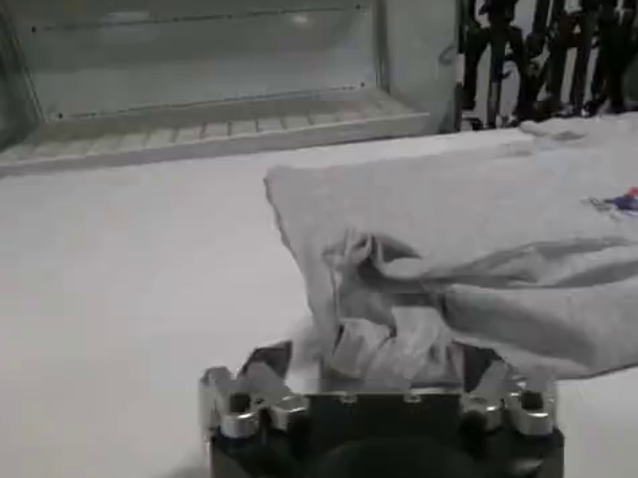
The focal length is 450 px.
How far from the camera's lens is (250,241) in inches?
14.57

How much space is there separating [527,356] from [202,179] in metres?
0.400

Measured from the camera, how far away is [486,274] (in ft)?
0.869

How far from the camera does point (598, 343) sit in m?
0.212

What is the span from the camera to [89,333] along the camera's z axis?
27.8 cm

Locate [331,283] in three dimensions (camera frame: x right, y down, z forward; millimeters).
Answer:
(8, 29, 288)

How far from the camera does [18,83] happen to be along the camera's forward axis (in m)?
1.134

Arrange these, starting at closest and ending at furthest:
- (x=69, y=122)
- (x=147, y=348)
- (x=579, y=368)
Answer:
(x=579, y=368) < (x=147, y=348) < (x=69, y=122)

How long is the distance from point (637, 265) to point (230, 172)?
0.413 m

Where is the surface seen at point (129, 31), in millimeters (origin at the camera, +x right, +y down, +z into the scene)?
(-470, -516, 1135)

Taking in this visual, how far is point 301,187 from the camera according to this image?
0.459m

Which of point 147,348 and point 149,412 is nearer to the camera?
point 149,412

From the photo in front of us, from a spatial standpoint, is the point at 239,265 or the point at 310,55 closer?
the point at 239,265

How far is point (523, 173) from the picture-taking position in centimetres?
44.8

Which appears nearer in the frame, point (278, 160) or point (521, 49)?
point (278, 160)

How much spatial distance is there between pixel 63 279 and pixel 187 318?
12.4 centimetres

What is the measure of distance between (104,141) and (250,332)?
868 mm

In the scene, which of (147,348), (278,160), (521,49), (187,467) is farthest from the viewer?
(521,49)

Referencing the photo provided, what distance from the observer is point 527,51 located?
3.157 ft

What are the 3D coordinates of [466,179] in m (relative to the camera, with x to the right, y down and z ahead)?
(0.153, -0.062, 0.450)

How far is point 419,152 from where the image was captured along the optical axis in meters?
0.543

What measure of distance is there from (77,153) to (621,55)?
4.723 feet

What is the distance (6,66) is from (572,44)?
1.378m
